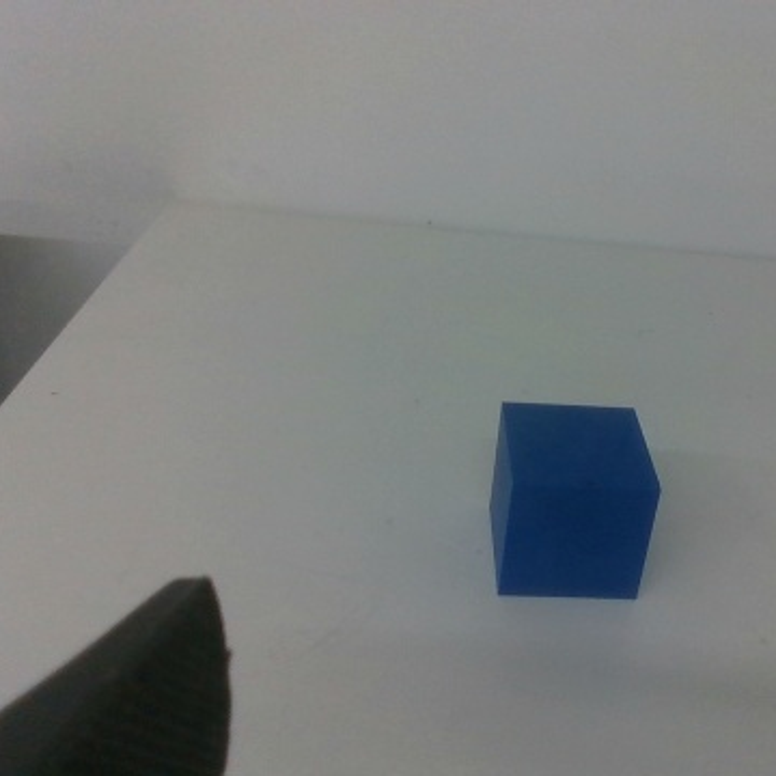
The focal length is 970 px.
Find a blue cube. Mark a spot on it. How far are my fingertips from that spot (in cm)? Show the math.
Where the fingertips would meet: pixel (541, 627), depth ≈ 11.9 cm
Blue cube: pixel (574, 488), depth ≈ 31.5 cm
Forward = object depth − fingertip depth = 31.5 − 11.9 = 19.6 cm
Right of the fingertips ≈ 1.7 cm
Down from the fingertips ≈ 0.2 cm
Distance = √(forward² + right² + down²) = √(19.6² + 1.7² + 0.2²) = 19.7 cm
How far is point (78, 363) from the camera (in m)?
0.456
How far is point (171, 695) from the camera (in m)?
0.099
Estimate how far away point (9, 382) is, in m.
0.706
